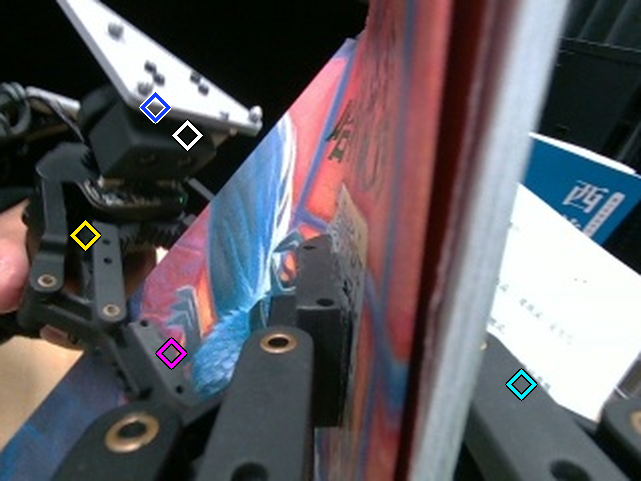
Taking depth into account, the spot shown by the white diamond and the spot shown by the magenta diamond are 88 millimeters apart.
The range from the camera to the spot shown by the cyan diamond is 62 millimeters.
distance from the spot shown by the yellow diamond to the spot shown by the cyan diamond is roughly 167 millimeters
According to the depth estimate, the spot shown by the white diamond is 179 millimeters from the camera.
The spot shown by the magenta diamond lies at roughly 156 millimeters from the camera.
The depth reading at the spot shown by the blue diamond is 155 millimeters.
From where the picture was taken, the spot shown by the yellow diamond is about 173 millimeters away.
